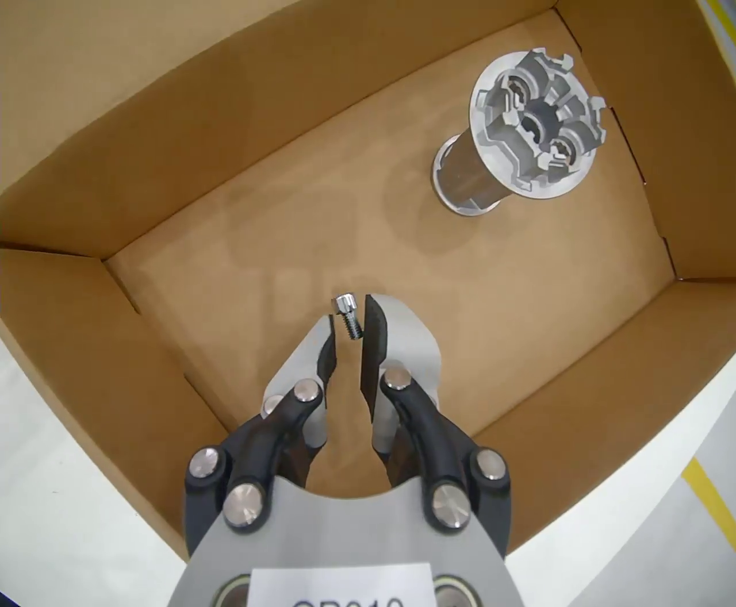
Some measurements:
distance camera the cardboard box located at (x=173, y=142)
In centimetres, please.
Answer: About 10.2 centimetres.
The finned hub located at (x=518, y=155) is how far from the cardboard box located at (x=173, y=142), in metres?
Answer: About 0.134 metres.
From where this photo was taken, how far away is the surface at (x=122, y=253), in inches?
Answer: About 6.0 inches.
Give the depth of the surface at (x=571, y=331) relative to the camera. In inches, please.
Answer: About 7.3 inches.
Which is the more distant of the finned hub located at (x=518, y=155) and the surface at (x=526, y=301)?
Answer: The surface at (x=526, y=301).
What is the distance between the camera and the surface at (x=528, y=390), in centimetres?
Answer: About 18.3 centimetres.
